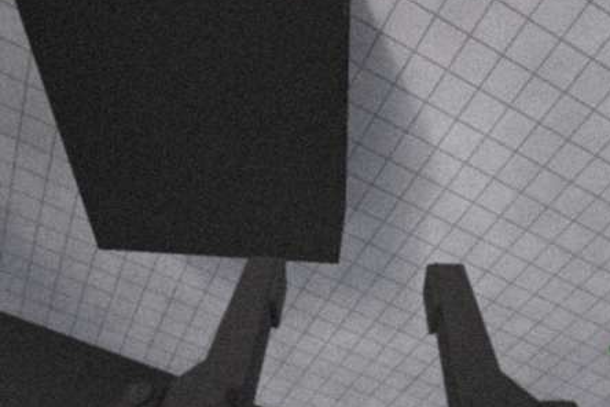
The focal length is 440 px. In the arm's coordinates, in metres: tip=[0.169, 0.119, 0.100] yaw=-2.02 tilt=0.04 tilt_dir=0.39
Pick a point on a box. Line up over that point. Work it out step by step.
Box: at (198, 101)
Going straight down, the gripper lands at: (366, 130)
Error right in the picture ~ -0.064 m
Error up in the picture ~ 0.030 m
Picture right, in the arm's axes = (cos(yaw), sin(yaw)) = (cos(-2.02), sin(-2.02)) = (-0.434, -0.901)
Picture up, in the arm's axes = (-sin(yaw), cos(yaw)) = (0.901, -0.434)
Move = error right * picture right + error up * picture up = -0.064 * (-0.434, -0.901) + 0.030 * (0.901, -0.434) = (0.055, 0.045) m
Target = tip + move = (0.169, 0.119) + (0.055, 0.045) = (0.224, 0.164) m
Length of the move = sqrt(0.055**2 + 0.045**2) = 0.071 m
Lined up before moving (within 0.02 m)? 0.071 >= 0.02, so no
